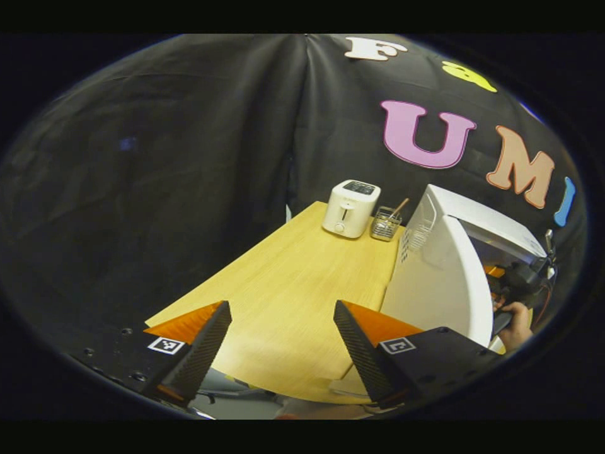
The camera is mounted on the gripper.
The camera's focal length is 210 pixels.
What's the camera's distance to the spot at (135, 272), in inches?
15.4 inches
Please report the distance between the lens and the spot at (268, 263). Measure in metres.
0.445 metres
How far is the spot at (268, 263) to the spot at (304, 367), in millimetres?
269 millimetres
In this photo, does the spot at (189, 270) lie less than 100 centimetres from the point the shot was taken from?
yes
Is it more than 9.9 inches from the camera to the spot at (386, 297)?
yes
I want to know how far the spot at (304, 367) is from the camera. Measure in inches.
9.5 inches
